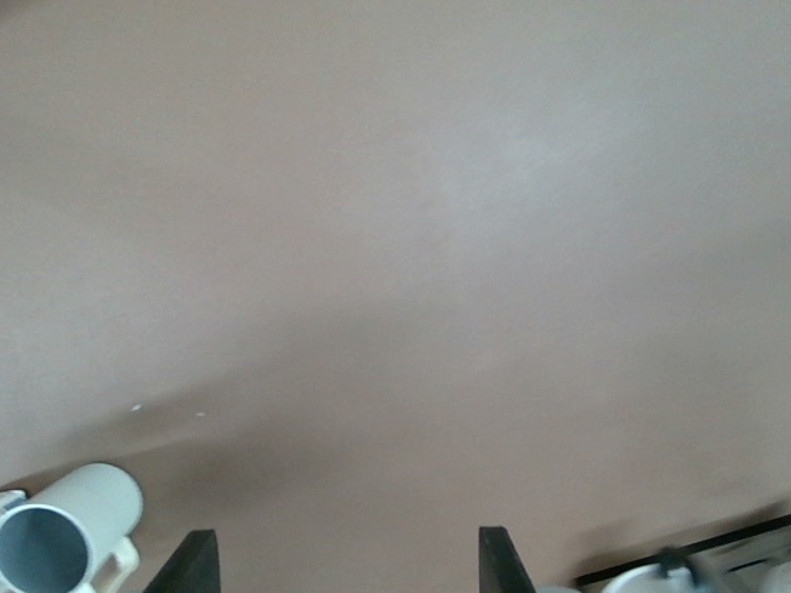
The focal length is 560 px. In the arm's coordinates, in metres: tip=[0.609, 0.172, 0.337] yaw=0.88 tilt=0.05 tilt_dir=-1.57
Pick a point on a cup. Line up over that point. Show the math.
Cup: pixel (60, 542)
Where the gripper would land: (384, 355)
Offset right in the picture ≈ -0.279 m
Offset up in the picture ≈ -0.153 m
Picture right, in the arm's axes = (cos(yaw), sin(yaw)) = (cos(0.88), sin(0.88)) = (0.637, 0.771)
Picture up, in the arm's axes = (-sin(yaw), cos(yaw)) = (-0.771, 0.637)
Move = offset right × picture right + offset up × picture up = -0.279 × (0.637, 0.771) + (-0.153) × (-0.771, 0.637) = (-0.060, -0.313) m
Target = tip + move = (0.609, 0.172) + (-0.060, -0.313) = (0.549, -0.141) m
Length of the move = √((-0.060)² + (-0.313)²) = 0.319 m
Lined up already (within 0.02 m)? 0.319 ≥ 0.02, so no
